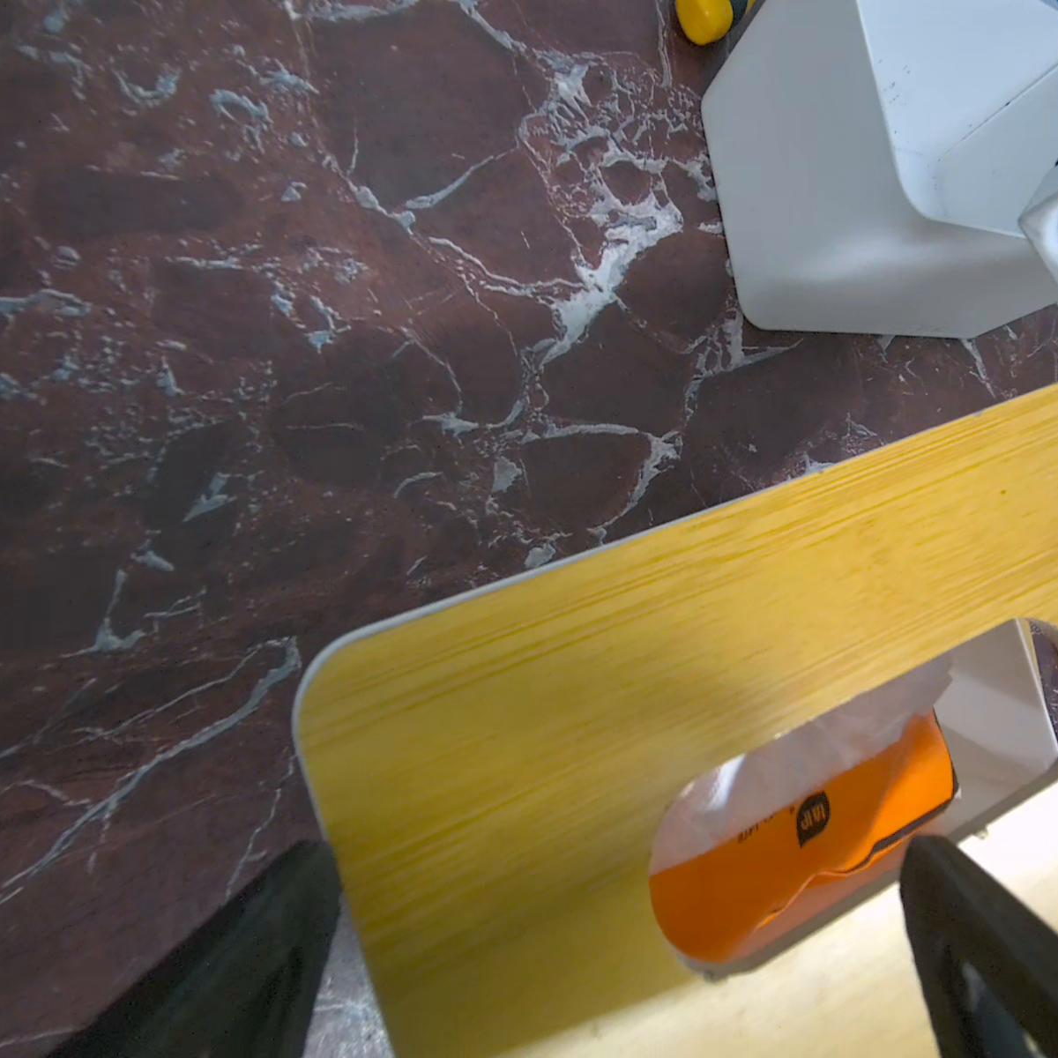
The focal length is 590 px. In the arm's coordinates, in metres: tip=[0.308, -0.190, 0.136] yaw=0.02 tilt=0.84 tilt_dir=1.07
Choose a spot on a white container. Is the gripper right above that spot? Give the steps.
White container: pixel (858, 71)
Spot straight below the gripper: (583, 843)
Gap right in the picture ≈ 0.115 m
Gap up in the picture ≈ 0.233 m
Picture right, in the arm's axes = (cos(yaw), sin(yaw)) = (cos(0.02), sin(0.02)) = (1.000, 0.020)
Picture up, in the arm's axes = (-sin(yaw), cos(yaw)) = (-0.020, 1.000)
Move = gap right × picture right + gap up × picture up = 0.115 × (1.000, 0.020) + 0.233 × (-0.020, 1.000) = (0.110, 0.235) m
Target = tip + move = (0.308, -0.190) + (0.110, 0.235) = (0.418, 0.045) m
Distance to move = √(0.110² + 0.235²) = 0.259 m
Lined up (within 0.02 m)? 0.259 ≥ 0.02, so no
